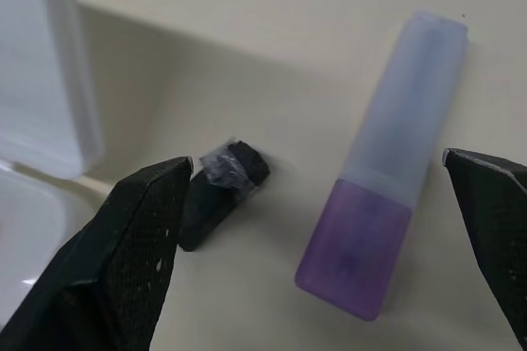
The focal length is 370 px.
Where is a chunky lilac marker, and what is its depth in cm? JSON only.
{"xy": [348, 261], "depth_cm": 11.1}
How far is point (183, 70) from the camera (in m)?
0.152
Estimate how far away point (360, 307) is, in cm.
10.5
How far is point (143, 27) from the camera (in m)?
0.161
